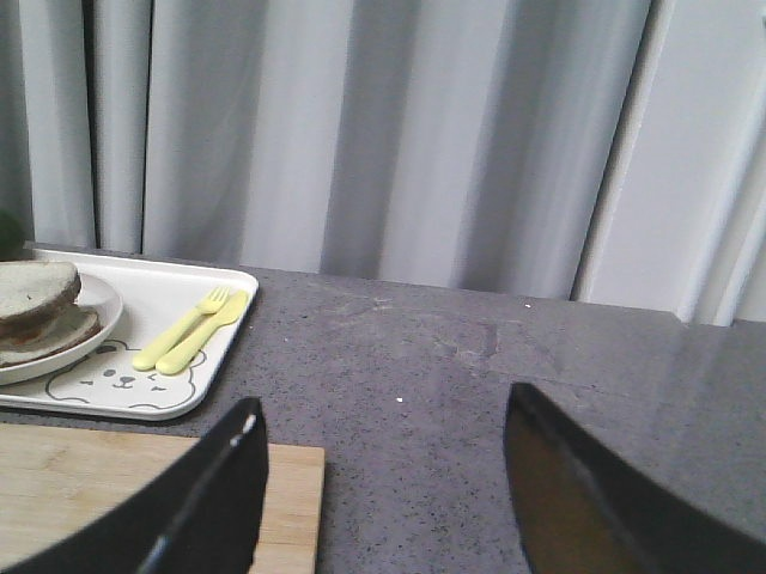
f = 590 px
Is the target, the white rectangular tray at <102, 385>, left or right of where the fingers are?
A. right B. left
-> B. left
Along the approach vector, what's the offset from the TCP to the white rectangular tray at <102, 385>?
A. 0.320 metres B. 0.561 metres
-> A. 0.320 metres
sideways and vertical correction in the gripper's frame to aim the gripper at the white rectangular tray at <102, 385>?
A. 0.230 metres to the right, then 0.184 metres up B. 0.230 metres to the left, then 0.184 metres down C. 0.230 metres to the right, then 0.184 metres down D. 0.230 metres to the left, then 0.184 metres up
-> B. 0.230 metres to the left, then 0.184 metres down
